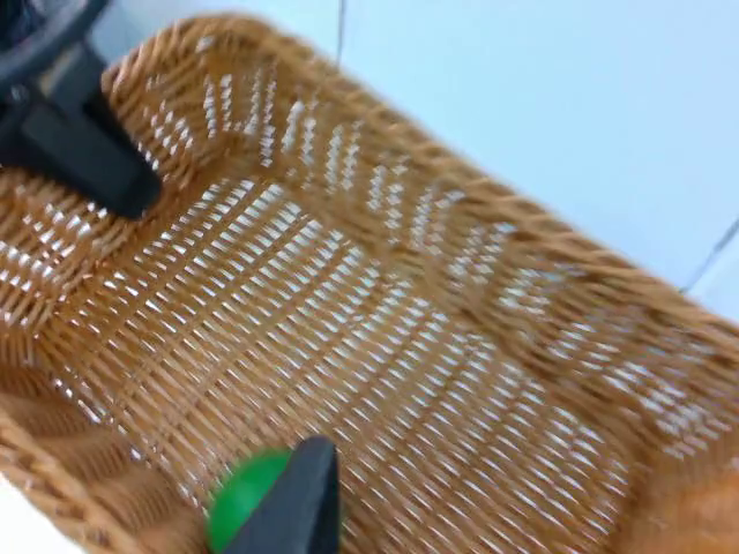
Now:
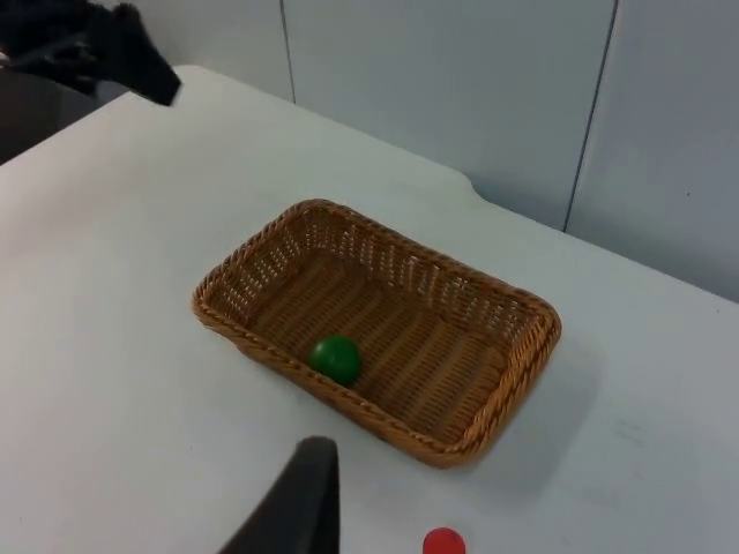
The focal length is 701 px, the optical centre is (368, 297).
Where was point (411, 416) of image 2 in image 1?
out of view
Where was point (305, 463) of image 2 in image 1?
on the gripper
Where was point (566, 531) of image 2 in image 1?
out of view
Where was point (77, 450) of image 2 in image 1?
out of view
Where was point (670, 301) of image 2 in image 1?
out of view
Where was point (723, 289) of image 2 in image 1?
out of view
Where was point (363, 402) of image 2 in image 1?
out of view
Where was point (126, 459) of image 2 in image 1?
out of view
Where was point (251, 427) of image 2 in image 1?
out of view
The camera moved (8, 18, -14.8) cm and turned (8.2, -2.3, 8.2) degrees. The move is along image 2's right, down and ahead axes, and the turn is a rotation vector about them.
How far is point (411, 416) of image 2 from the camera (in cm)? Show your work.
Same point in image 1: out of view, so can't triangulate
Depth: about 60.3 cm
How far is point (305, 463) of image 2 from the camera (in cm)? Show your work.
Same point in image 1: it moves with the camera, so can't triangulate
Depth: about 10.4 cm
